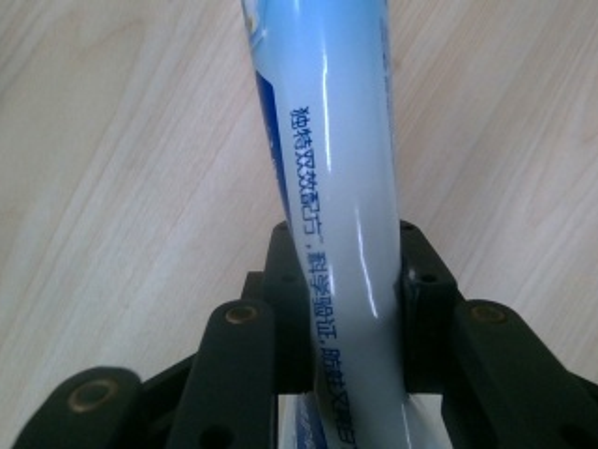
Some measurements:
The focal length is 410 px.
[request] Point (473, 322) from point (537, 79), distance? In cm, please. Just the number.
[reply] 13.5
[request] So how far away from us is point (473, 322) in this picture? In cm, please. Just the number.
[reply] 7.0
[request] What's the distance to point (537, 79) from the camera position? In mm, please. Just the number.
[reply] 161
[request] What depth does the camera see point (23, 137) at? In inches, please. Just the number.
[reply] 5.7
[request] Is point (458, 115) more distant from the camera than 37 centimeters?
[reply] No
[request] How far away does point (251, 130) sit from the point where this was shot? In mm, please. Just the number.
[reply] 151
